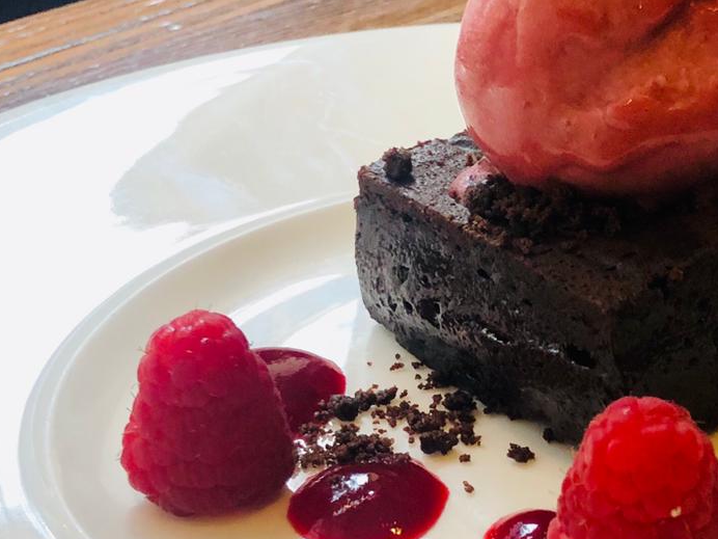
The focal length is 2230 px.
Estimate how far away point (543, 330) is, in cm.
29.5
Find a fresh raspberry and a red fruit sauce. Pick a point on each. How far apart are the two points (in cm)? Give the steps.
Fresh raspberry: at (642, 513), depth ≈ 25.4 cm
Red fruit sauce: at (368, 505), depth ≈ 28.3 cm
Gap across the image ≈ 3.4 cm
Depth gap = 28.3 - 25.4 = 2.9 cm
Straight-line distance = √(gap across the image² + depth gap²) = √(3.4² + 2.9²) = 4.5 cm
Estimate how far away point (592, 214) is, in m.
0.296
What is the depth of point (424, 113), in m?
0.358
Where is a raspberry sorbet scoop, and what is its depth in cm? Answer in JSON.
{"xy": [629, 48], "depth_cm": 28.8}
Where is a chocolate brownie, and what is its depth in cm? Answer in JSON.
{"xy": [624, 286], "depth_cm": 28.5}
